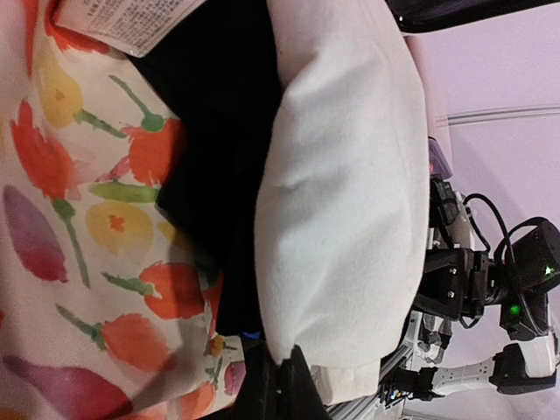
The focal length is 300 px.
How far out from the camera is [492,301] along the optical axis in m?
0.25

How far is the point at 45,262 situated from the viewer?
0.221 feet

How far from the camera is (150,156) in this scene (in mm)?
112

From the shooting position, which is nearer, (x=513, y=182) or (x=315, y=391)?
(x=315, y=391)

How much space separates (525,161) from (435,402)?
2.746 feet

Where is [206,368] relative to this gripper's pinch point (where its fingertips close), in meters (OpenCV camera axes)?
(-0.028, 0.012, 0.009)

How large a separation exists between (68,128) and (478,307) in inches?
12.41

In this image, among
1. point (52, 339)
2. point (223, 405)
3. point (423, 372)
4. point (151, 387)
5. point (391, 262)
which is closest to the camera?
point (52, 339)

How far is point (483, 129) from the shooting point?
0.79 metres

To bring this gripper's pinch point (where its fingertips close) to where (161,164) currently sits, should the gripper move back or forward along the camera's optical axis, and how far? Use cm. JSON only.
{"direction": "forward", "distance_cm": 2.1}

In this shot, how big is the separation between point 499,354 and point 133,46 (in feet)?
2.33

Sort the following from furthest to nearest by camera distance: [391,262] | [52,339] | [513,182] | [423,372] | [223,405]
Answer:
1. [513,182]
2. [423,372]
3. [223,405]
4. [391,262]
5. [52,339]

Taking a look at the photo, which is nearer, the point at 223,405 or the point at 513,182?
the point at 223,405

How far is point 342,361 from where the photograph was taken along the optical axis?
0.340 feet

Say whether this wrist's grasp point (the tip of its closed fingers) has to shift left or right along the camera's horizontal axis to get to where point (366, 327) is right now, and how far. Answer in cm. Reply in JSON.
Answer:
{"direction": "right", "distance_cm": 3.3}

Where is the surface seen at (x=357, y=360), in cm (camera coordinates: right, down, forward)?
(3.2, 6.3, 10.7)

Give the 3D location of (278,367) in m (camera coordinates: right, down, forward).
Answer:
(0.000, 0.047, 0.079)

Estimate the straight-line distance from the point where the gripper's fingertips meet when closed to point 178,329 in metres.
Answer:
0.04

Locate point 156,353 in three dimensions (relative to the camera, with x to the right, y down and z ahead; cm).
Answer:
(-4.2, 5.0, 8.8)

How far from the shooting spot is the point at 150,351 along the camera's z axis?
87 mm

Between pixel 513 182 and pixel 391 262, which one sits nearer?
pixel 391 262

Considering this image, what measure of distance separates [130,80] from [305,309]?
117mm

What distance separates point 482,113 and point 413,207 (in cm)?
94.4

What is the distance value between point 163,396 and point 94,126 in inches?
4.00

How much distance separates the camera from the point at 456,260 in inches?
9.14

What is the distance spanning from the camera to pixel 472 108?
770mm

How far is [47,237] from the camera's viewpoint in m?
0.07
